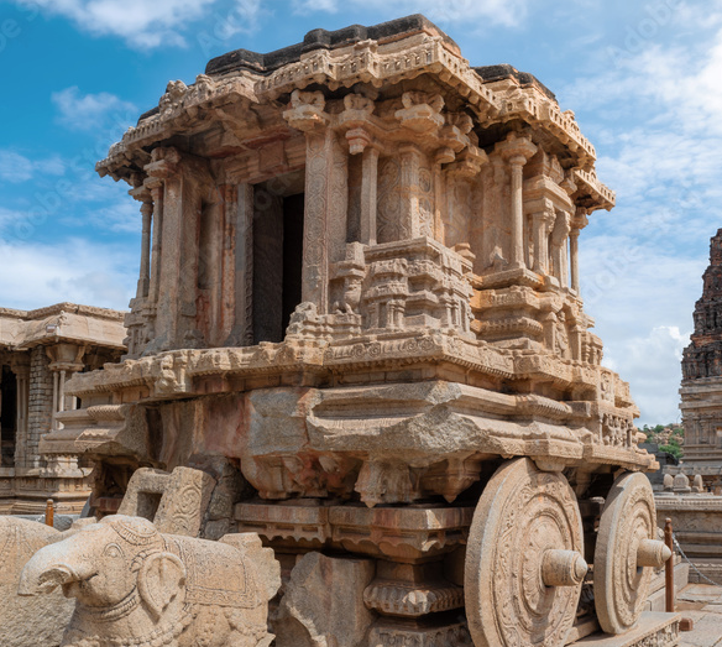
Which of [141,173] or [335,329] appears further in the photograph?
[141,173]

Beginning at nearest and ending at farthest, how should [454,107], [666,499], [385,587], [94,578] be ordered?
[94,578]
[385,587]
[454,107]
[666,499]

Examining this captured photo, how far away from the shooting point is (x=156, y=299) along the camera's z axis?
6.28m

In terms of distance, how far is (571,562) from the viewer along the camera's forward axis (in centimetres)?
449

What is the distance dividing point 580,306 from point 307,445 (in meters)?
3.19

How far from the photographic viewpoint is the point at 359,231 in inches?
219

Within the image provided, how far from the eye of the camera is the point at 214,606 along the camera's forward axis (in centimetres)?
363

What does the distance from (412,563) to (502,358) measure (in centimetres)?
141

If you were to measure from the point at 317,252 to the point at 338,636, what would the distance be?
2.48 m

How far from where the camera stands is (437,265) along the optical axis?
517 cm

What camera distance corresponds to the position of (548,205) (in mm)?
6409

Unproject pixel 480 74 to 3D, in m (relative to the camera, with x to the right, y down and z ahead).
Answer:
(0.94, -1.96, 6.40)

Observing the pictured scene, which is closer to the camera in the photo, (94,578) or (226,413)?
(94,578)

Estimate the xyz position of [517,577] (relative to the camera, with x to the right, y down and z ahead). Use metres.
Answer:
(0.87, 1.41, 4.33)

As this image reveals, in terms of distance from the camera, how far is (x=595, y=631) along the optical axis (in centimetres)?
561

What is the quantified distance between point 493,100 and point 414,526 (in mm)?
3299

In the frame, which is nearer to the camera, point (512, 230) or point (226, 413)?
point (226, 413)

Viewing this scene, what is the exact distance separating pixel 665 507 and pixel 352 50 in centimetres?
836

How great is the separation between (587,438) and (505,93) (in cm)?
267

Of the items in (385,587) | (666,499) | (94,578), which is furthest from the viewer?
(666,499)

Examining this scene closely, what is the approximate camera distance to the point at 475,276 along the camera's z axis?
5.84 meters

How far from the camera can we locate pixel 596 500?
6164 millimetres

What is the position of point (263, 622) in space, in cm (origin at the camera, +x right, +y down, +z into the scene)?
(-50, 153, 392)
